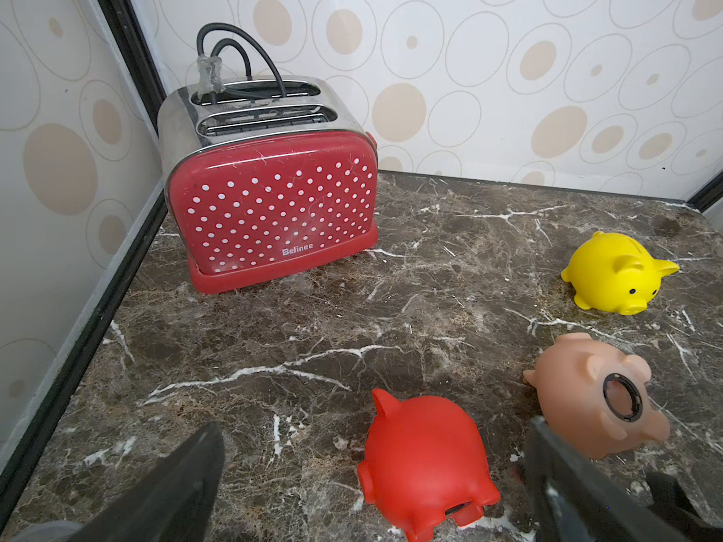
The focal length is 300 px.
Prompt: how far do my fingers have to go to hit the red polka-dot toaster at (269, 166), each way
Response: 11 cm left / 4 cm up / 27 cm forward.

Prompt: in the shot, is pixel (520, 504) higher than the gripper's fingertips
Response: No.

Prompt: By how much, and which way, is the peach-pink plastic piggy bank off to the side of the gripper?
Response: 22 cm right.

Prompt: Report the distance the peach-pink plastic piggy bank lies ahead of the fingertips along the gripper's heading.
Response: 17 cm.

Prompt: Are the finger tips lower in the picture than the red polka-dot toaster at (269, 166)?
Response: Yes.

